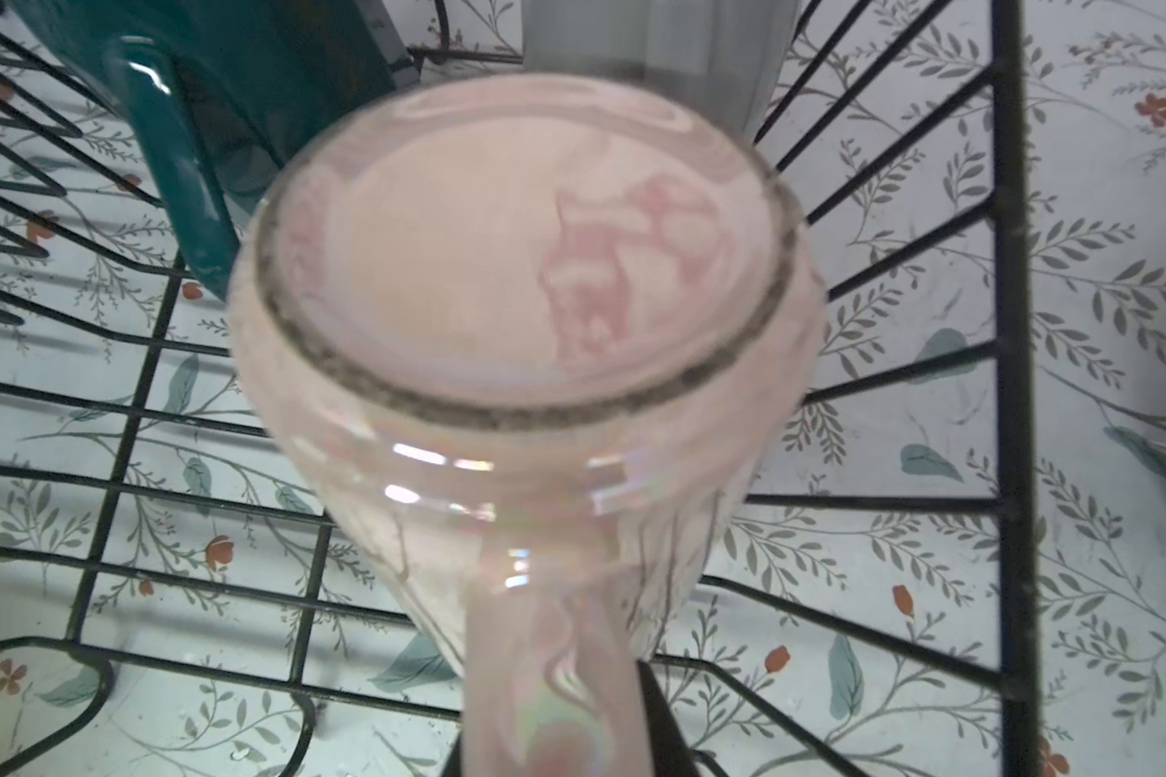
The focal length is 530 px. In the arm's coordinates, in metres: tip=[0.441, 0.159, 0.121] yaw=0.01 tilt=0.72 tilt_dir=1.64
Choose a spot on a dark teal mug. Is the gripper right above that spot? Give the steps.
Dark teal mug: at (227, 34)
Going straight down, the gripper lands at: (586, 614)
Error right in the picture ≈ -0.085 m
Error up in the picture ≈ 0.134 m
Picture right, in the arm's axes = (cos(yaw), sin(yaw)) = (cos(0.01), sin(0.01)) = (1.000, 0.010)
Picture up, in the arm's axes = (-sin(yaw), cos(yaw)) = (-0.010, 1.000)
Move = error right × picture right + error up × picture up = -0.085 × (1.000, 0.010) + 0.134 × (-0.010, 1.000) = (-0.086, 0.133) m
Target = tip + move = (0.441, 0.159) + (-0.086, 0.133) = (0.355, 0.292) m
Distance to move = √((-0.086)² + 0.133²) = 0.158 m
Lined up (within 0.02 m)? 0.158 ≥ 0.02, so no
